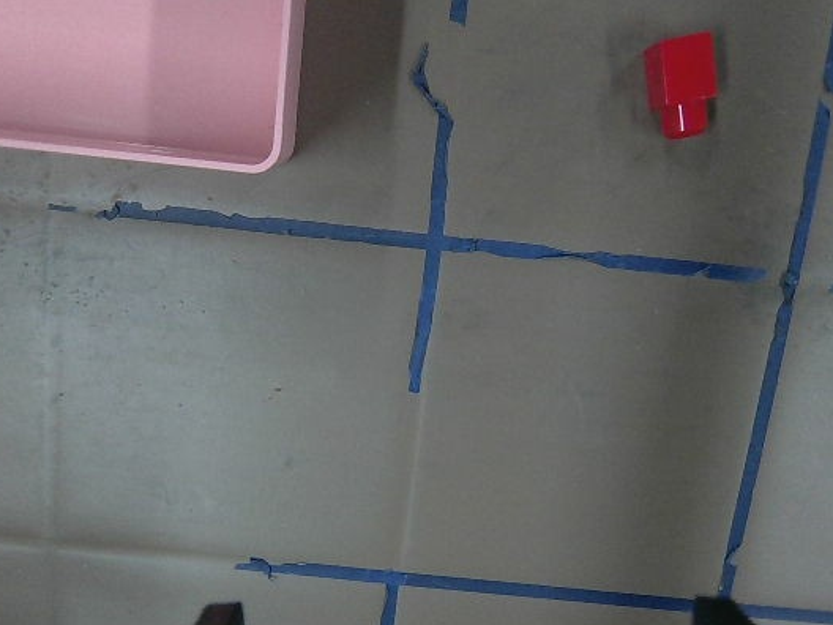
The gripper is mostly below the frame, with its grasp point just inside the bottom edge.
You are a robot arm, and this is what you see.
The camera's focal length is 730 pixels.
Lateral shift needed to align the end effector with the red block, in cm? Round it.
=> 14cm to the right.
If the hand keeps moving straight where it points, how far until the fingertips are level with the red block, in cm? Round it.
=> 29cm.
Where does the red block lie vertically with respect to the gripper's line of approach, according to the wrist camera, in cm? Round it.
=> 20cm up.
